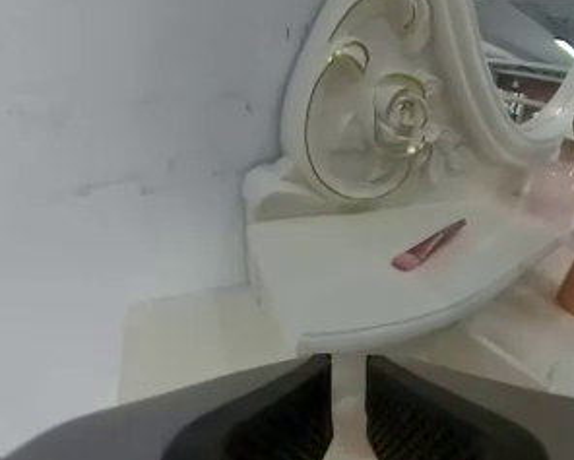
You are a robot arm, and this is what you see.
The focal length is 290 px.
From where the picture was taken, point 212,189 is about twenty-six centimetres away.
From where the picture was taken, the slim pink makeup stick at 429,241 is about twenty-two centimetres away.
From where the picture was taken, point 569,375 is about nineteen centimetres away.
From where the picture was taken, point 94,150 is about twenty-one centimetres away.
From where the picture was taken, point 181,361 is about twenty-four centimetres away.
